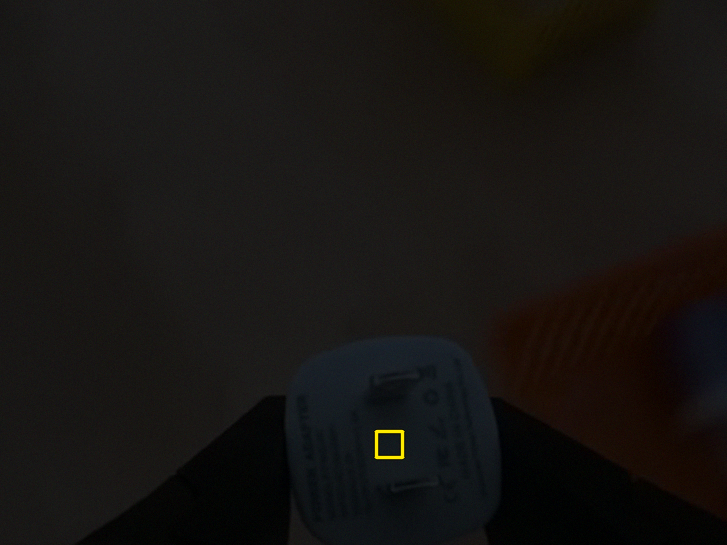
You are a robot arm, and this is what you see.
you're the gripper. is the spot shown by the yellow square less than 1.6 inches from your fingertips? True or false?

true

